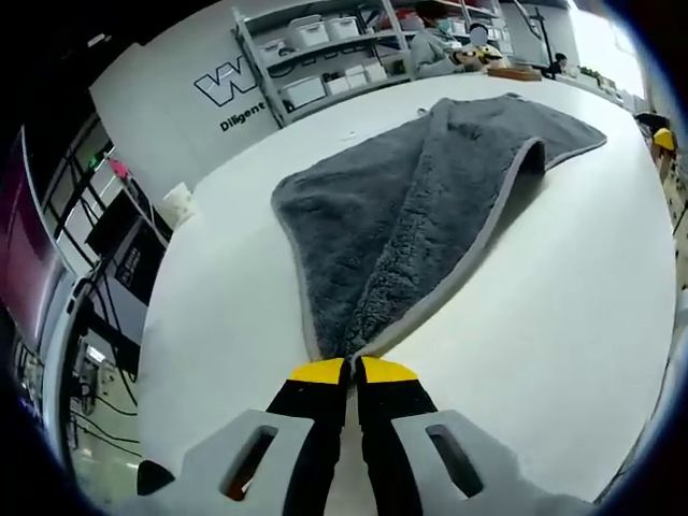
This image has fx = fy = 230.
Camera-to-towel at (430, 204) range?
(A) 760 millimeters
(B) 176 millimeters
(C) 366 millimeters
(B)
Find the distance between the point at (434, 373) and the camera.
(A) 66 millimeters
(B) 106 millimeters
(B)
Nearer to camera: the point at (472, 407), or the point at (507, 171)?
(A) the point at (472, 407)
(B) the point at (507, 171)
(A)
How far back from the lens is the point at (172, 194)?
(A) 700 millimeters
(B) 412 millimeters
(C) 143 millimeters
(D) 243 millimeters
(B)
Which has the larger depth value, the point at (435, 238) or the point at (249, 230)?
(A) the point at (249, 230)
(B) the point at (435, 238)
(A)
